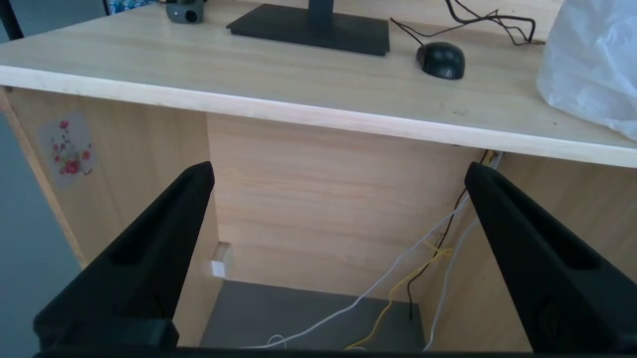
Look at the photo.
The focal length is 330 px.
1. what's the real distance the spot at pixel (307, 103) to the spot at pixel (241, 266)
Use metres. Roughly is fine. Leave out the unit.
0.96
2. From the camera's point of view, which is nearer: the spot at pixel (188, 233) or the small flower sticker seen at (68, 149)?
spot at pixel (188, 233)
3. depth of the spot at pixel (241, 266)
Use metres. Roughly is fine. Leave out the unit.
1.14
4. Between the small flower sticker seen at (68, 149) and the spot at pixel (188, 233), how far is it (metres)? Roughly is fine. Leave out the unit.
0.44
